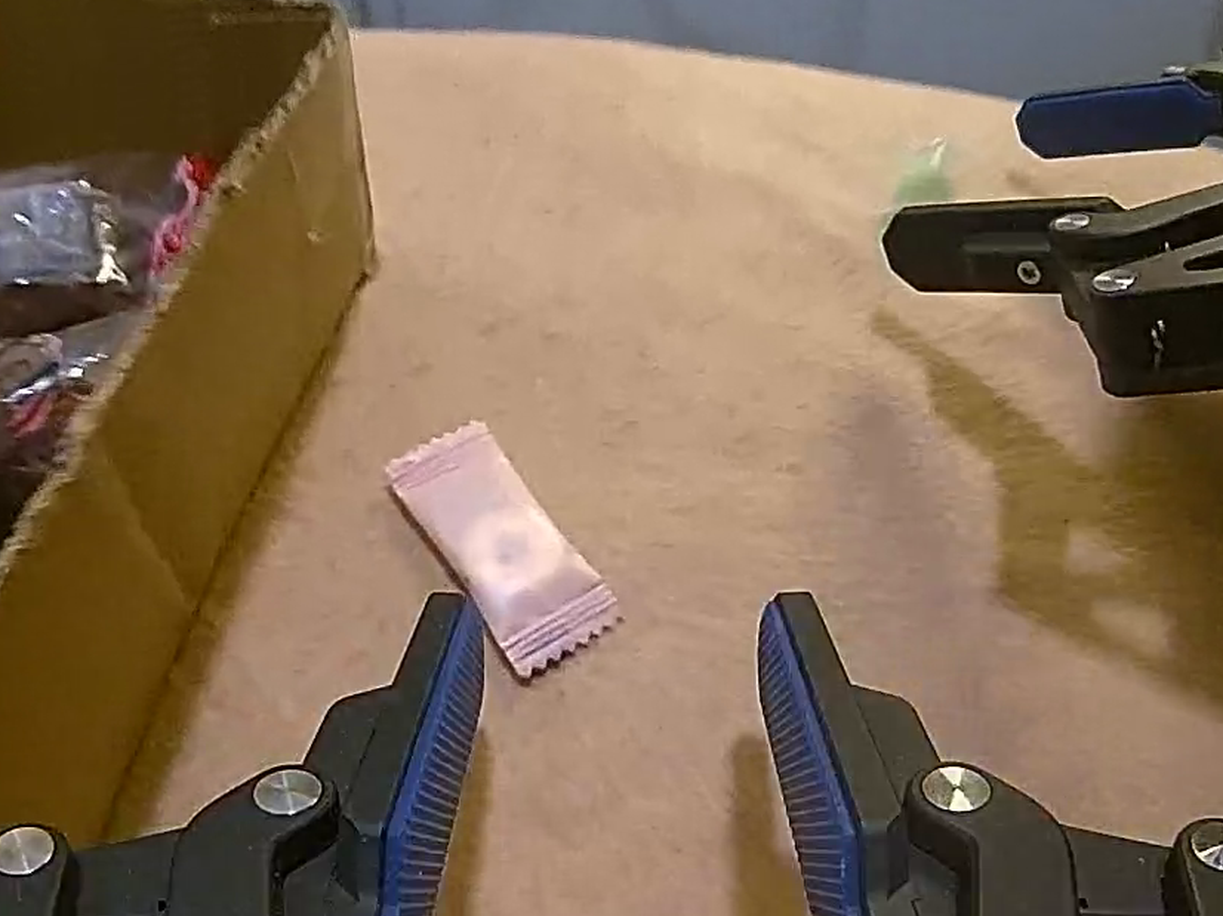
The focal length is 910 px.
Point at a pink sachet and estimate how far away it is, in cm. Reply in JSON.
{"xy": [502, 549], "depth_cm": 15.8}
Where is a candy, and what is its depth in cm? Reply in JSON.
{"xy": [924, 167], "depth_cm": 22.6}
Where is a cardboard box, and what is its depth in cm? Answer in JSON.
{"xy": [262, 349], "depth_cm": 15.1}
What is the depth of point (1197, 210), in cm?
12.3
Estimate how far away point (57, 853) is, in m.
0.063
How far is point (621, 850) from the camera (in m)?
0.129
